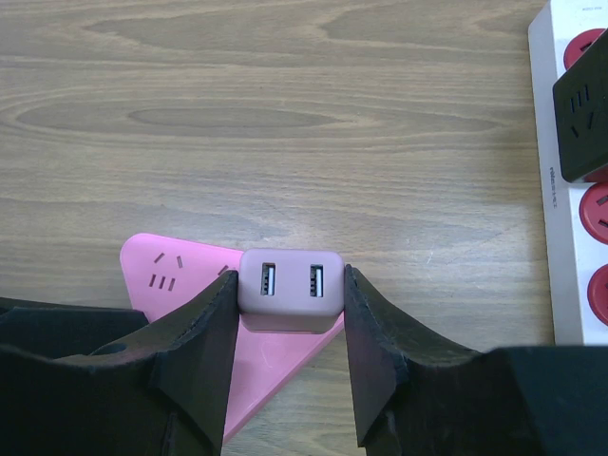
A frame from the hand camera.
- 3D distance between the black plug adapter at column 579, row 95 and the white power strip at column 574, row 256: 8.4 centimeters
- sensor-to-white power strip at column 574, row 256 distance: 20.3 centimeters
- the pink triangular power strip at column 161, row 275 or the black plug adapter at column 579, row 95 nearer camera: The black plug adapter
